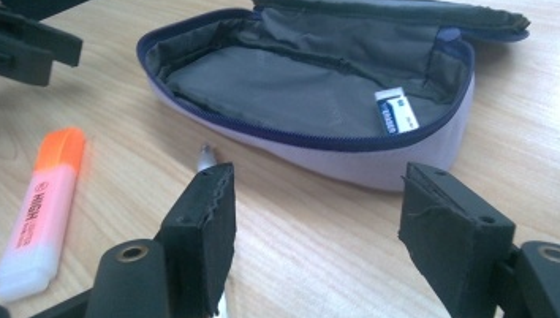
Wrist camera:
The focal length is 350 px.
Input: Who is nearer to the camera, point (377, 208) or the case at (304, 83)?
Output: point (377, 208)
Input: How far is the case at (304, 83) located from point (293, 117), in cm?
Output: 4.1 cm
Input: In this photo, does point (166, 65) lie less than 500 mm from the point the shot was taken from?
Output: yes
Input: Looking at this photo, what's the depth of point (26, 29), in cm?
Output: 26.8 cm
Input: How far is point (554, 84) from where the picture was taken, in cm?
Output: 22.4 cm
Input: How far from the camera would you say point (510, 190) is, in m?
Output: 0.171 m
